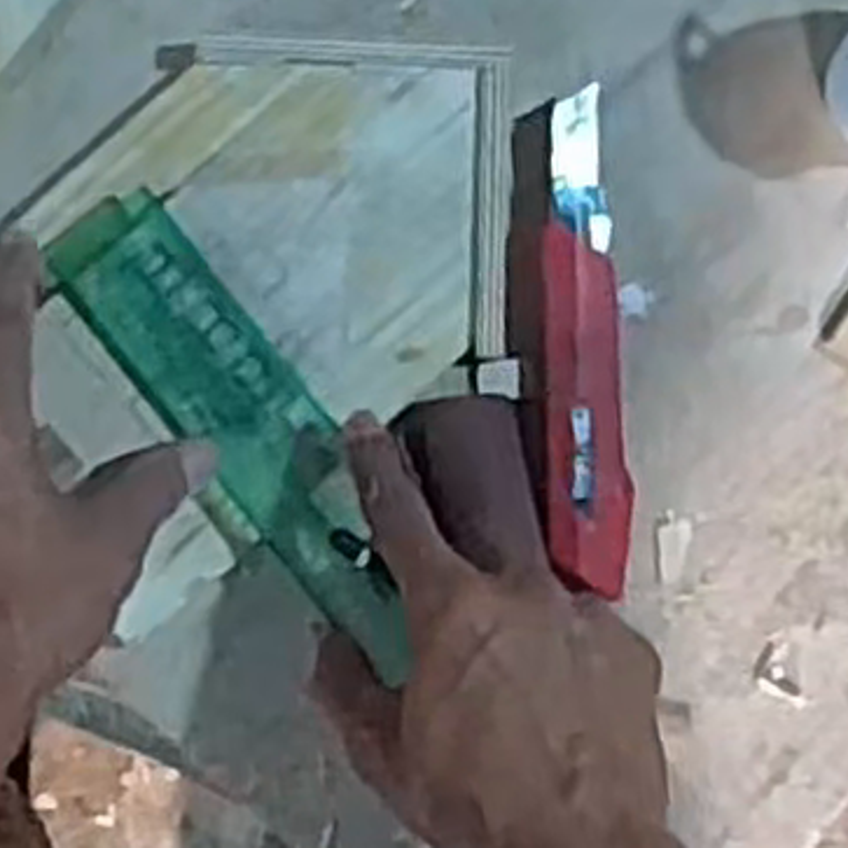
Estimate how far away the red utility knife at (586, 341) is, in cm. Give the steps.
Edge pixels: (576, 92), (592, 590)
Actual span across the line of sight ≈ 18.2 cm
Apparent span = √((592 - 576)² + (590 - 92)²) = 498 px
Focal length ≈ 1670 px
Distance = focal length · actual span / apparent span = 1670 · 18.2 / 498 = 61.0 cm
